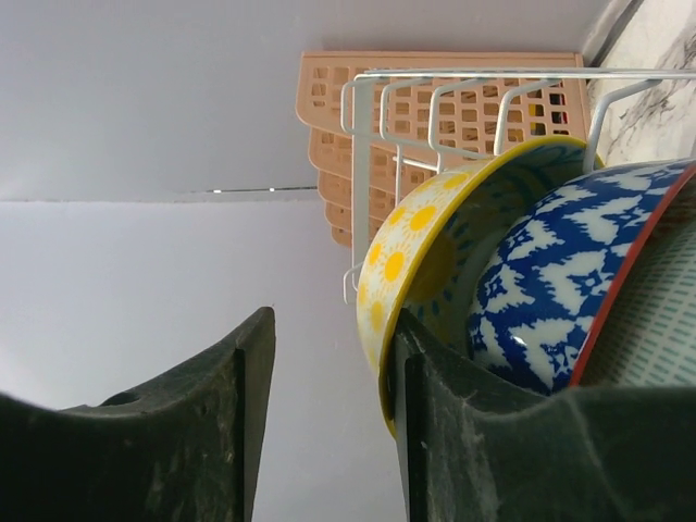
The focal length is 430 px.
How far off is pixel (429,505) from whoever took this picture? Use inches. Looks like 3.2 inches.
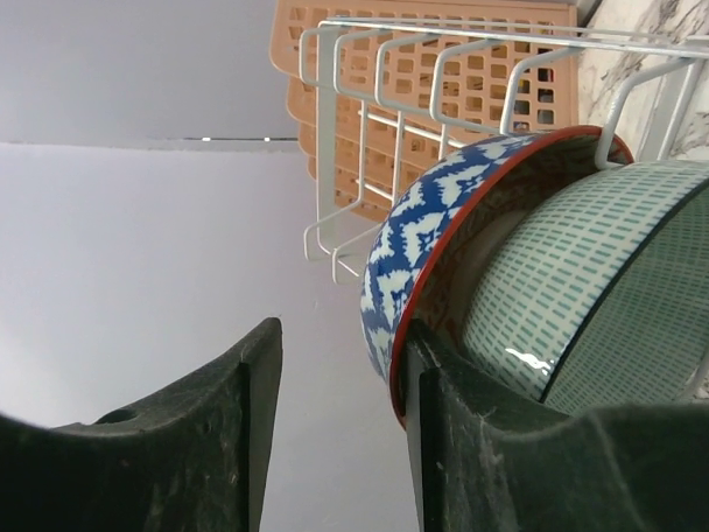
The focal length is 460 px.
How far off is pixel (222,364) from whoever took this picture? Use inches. Looks like 4.1 inches.
